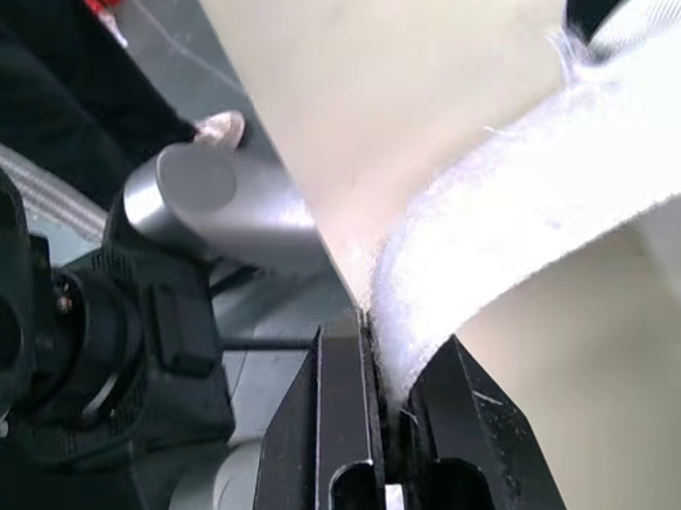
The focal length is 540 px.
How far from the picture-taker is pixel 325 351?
0.075 meters

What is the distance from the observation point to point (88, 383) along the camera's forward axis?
269 millimetres

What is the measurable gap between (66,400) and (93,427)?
0.088 feet

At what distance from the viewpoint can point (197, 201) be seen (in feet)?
1.266

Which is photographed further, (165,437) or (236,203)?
(236,203)

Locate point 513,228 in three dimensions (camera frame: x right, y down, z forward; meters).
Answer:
(0.021, -0.003, 0.066)

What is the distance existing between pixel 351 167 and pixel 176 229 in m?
0.194

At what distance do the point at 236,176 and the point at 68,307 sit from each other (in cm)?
18.7

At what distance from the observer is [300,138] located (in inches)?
9.39

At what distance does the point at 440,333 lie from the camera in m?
0.071

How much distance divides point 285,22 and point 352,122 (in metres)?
0.071

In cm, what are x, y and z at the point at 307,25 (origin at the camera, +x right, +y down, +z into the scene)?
(-1.6, -10.8, 25.6)

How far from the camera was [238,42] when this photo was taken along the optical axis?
0.270 meters

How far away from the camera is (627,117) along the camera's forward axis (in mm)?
64

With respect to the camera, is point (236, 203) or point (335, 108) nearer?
point (335, 108)

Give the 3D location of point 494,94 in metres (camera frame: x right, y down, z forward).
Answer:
(0.060, -0.062, 0.211)

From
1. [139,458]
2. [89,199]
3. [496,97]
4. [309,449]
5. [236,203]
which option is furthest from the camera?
[89,199]

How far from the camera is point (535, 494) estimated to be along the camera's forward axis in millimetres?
61

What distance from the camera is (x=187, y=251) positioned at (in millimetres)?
391

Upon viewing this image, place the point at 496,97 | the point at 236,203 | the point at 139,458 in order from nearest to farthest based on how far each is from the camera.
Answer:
the point at 496,97, the point at 139,458, the point at 236,203

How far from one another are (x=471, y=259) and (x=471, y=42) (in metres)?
0.178

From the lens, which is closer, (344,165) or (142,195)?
(344,165)

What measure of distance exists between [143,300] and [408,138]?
0.598ft
